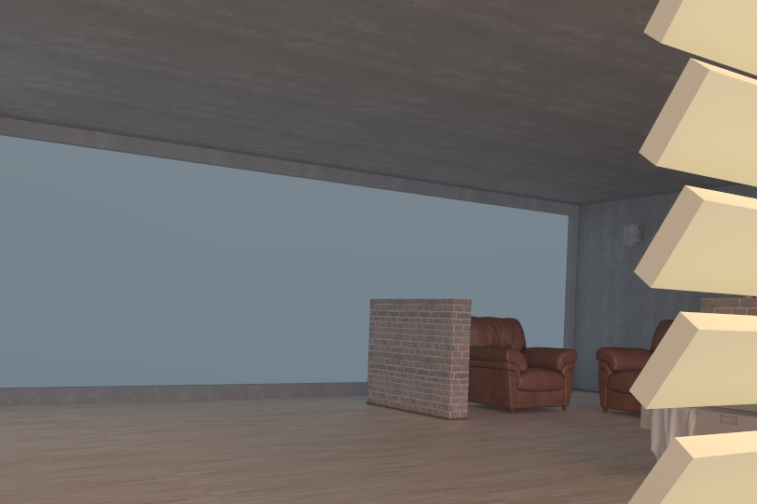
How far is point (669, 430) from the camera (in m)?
4.353
